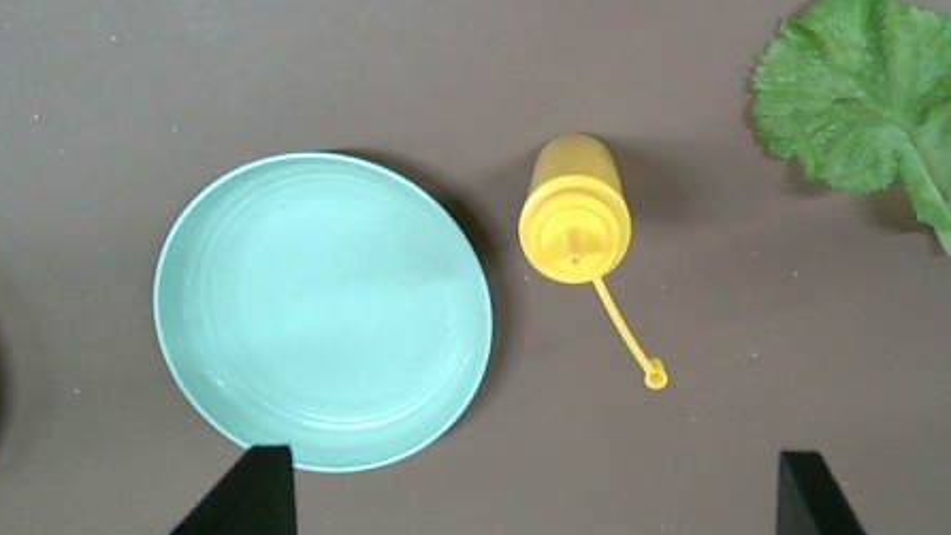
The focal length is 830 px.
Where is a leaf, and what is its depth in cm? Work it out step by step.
Position in the image: (864, 79)
Edge pixels: (839, 189), (934, 12)
Size in the image = √((934 − 839)² + (189 − 12)²) = 201 px
Actual size ≈ 10.9 cm
Depth = focal length × actual size / size in the image = 830 × 10.9 / 201 = 45.0 cm
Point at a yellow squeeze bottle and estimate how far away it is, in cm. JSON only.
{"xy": [576, 218], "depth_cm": 33.7}
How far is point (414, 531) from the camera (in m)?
0.537
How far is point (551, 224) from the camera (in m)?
0.339
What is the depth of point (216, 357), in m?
0.499
